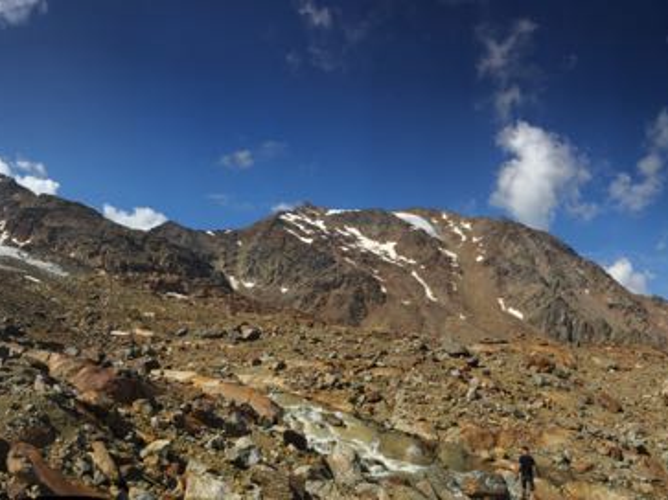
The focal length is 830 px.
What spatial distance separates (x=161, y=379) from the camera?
25043mm

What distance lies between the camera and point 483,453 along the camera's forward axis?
2153 cm

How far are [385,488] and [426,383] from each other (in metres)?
10.5

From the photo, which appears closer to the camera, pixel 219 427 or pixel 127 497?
pixel 127 497

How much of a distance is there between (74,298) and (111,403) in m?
52.6

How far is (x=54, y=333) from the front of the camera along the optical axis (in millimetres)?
50535

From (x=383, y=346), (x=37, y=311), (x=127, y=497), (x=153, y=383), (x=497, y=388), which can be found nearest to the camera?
(x=127, y=497)

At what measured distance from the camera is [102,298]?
6870 cm

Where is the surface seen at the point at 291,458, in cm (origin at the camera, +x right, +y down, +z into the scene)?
(-92, 448, 1772)

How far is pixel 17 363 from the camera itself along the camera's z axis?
69.0ft

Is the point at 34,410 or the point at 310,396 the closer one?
the point at 34,410

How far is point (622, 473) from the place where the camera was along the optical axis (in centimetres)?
2073

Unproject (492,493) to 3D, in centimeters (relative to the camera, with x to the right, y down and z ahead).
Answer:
(350, 540, 1840)

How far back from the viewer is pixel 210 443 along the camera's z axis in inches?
675

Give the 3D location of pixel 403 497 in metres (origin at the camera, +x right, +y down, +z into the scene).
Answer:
(1.38, 4.91, 16.43)

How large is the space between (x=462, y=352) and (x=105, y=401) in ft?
56.5

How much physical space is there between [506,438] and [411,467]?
13.9ft

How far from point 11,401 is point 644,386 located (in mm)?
22056

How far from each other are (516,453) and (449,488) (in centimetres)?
412

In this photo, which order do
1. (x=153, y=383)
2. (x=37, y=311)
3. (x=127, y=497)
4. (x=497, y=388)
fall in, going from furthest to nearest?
(x=37, y=311) → (x=497, y=388) → (x=153, y=383) → (x=127, y=497)

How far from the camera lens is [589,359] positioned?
109ft

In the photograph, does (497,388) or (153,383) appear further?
(497,388)

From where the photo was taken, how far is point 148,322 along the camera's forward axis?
5355 cm
